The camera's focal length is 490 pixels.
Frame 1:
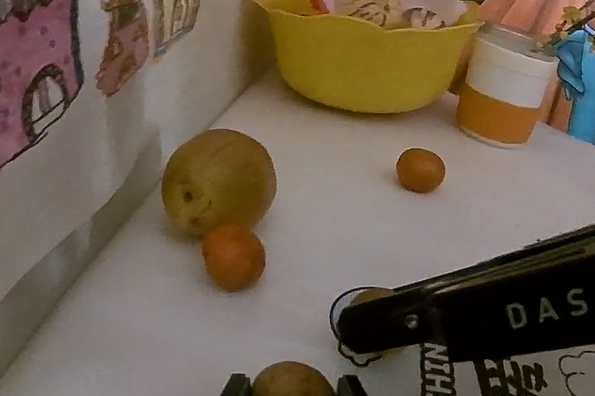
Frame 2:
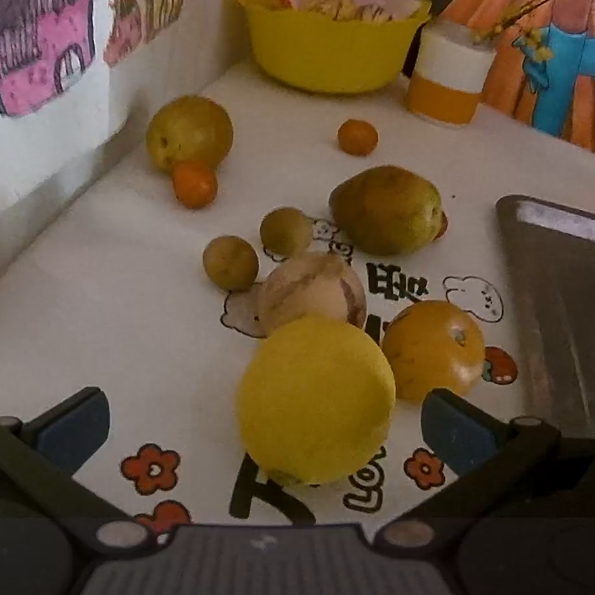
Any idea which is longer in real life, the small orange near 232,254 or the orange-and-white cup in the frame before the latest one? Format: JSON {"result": "orange-and-white cup"}
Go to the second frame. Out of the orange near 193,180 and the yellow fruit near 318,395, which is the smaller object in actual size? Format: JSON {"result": "orange"}
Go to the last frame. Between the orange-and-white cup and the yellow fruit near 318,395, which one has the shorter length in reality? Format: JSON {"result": "yellow fruit"}
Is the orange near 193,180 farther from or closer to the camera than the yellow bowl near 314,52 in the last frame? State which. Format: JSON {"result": "closer"}
